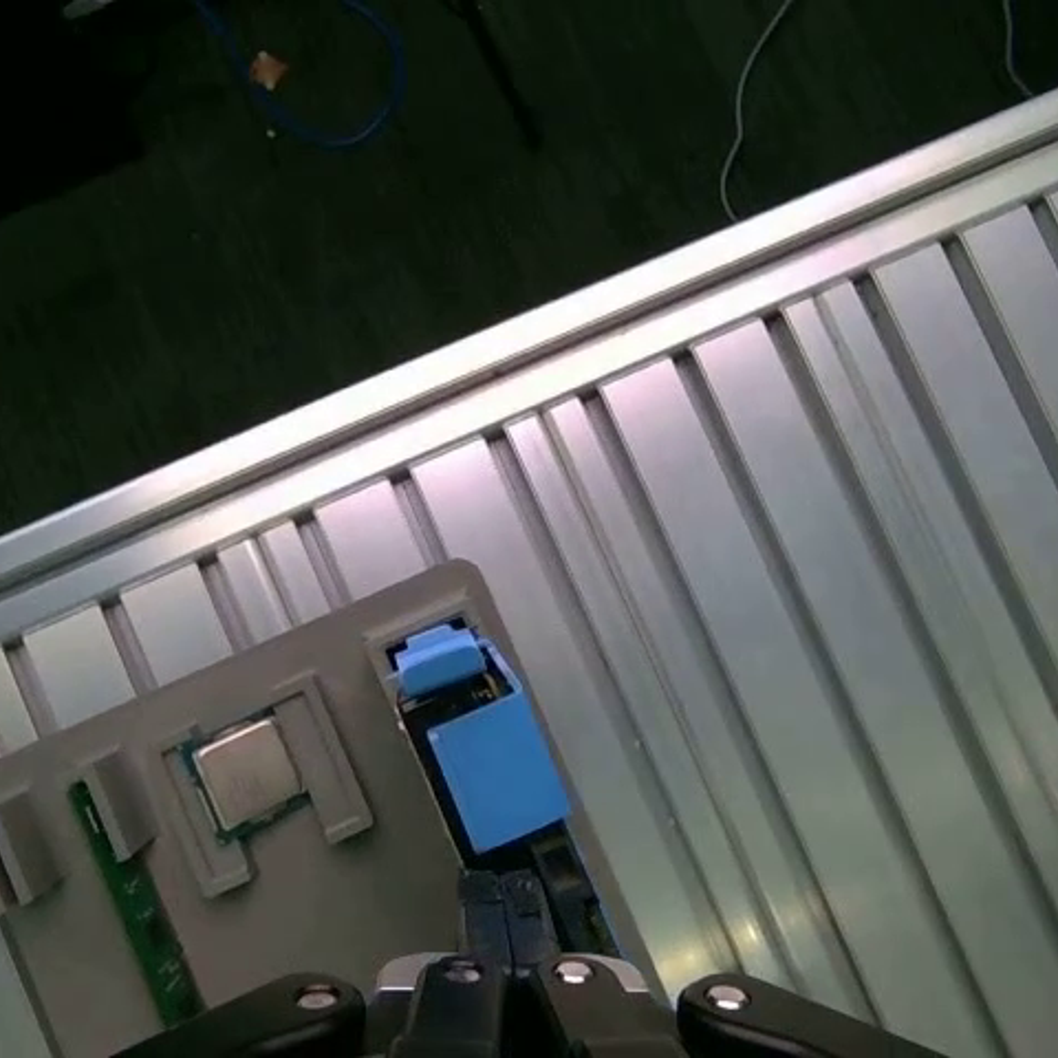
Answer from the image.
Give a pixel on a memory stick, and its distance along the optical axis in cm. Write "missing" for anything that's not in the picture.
(137, 913), 30 cm
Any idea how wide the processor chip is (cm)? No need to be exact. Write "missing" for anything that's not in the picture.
3 cm
